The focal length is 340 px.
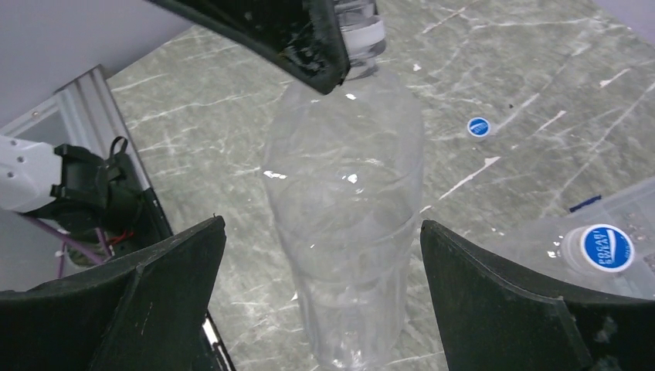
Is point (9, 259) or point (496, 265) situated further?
point (9, 259)

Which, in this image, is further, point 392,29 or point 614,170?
point 392,29

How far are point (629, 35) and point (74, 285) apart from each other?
0.663m

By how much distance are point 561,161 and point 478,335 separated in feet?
1.415

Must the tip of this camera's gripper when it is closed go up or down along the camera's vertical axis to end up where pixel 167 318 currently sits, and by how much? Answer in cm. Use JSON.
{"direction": "down", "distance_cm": 2.3}

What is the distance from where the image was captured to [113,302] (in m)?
0.077

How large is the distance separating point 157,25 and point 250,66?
8.14 inches

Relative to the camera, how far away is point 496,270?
88mm

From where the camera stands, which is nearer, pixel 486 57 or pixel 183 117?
pixel 486 57

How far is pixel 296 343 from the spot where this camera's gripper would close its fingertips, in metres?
0.317

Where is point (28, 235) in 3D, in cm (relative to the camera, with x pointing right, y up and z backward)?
(-47.0, -7.9, -51.0)

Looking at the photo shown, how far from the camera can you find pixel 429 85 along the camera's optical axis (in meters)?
0.493

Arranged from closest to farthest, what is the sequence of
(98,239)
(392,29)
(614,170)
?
(614,170) → (98,239) → (392,29)

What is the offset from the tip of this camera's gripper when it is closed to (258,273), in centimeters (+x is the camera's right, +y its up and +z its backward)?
(-9.4, -10.0, -29.5)

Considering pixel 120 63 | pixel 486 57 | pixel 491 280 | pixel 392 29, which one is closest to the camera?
pixel 491 280

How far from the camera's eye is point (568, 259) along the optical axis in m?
0.220

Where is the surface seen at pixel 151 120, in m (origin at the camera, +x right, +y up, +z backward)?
(-0.303, 0.106, -0.552)

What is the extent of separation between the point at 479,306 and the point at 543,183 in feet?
1.334

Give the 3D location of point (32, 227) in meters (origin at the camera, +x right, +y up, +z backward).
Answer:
(-0.467, -0.068, -0.515)

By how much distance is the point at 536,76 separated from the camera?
0.472 meters

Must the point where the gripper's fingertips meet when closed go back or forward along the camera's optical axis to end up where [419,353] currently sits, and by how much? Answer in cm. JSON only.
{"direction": "forward", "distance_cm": 23.7}

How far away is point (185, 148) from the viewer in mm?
524

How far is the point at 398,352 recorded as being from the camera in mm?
389

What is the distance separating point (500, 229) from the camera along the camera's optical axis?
415 mm

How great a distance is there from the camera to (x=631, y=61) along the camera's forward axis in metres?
0.458

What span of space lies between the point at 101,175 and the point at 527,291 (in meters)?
0.463

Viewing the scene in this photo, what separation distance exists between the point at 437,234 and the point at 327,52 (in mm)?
76
